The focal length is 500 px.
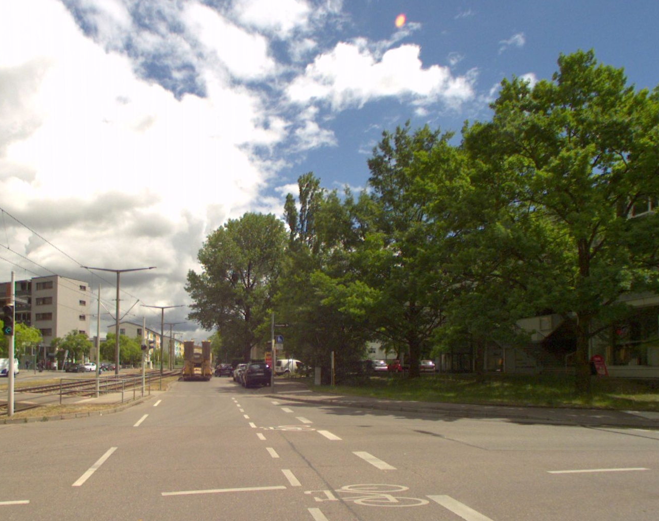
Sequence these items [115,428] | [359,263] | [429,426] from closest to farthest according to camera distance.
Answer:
[115,428], [429,426], [359,263]

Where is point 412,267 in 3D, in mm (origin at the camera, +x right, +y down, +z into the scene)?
(3491, 432, 24547)

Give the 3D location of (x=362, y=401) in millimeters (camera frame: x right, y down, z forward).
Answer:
(1204, 5281, 19254)

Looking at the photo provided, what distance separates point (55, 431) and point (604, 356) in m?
29.4

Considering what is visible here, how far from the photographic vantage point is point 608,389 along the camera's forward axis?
906 inches

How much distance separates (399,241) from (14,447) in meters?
21.1

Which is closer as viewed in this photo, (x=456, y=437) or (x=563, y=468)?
(x=563, y=468)

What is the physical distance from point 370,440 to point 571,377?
62.0 ft

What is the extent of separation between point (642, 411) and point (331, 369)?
49.8ft

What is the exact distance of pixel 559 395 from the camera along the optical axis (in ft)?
67.6

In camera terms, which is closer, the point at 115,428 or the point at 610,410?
the point at 115,428

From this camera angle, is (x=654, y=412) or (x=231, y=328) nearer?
(x=654, y=412)

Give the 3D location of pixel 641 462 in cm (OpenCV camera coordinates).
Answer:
(451, 302, 831)

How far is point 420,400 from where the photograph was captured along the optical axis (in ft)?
64.0

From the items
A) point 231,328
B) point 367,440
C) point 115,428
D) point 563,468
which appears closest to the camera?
point 563,468

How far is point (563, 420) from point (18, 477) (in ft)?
46.0

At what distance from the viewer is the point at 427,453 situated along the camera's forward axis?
28.0 feet

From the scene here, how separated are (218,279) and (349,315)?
38.2 m

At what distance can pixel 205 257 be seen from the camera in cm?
6394

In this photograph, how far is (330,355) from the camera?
2994 cm

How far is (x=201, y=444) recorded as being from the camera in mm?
8807

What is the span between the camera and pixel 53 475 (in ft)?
18.8

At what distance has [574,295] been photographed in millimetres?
17265
